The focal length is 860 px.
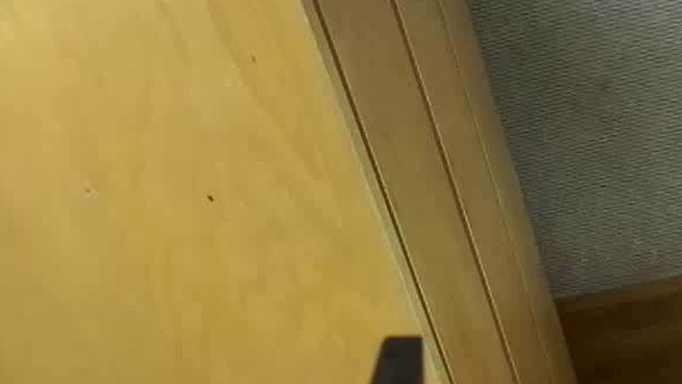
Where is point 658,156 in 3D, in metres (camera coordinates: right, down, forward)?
(0.495, -0.059, 1.299)

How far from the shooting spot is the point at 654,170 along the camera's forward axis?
1.307 metres

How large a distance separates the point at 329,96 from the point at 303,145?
0.128 ft

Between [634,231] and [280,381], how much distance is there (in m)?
0.861

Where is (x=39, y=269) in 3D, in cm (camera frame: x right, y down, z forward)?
(-22.1, 6.0, 68.3)

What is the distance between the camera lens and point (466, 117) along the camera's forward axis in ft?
3.314

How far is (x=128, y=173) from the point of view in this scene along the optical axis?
0.641m

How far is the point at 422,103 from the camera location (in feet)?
2.677

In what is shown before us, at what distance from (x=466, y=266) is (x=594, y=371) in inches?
28.60

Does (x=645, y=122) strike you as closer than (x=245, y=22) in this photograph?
No

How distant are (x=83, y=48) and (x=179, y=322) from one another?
0.669ft

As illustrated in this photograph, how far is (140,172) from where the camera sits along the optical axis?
0.638 m

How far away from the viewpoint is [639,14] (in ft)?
4.066

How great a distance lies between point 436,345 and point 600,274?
31.92 inches

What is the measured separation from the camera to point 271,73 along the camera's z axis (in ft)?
1.939

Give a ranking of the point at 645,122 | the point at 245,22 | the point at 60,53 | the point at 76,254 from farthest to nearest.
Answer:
the point at 645,122 > the point at 76,254 > the point at 60,53 > the point at 245,22

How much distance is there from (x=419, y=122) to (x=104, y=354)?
32.4 centimetres

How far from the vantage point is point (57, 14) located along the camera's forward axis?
2.023 feet

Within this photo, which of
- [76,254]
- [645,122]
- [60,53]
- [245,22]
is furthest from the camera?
[645,122]

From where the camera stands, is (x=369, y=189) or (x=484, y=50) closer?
(x=369, y=189)

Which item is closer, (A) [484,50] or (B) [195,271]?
(B) [195,271]

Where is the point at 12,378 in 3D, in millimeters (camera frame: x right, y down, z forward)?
(-256, 150, 722)

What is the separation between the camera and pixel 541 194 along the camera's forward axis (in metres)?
1.358
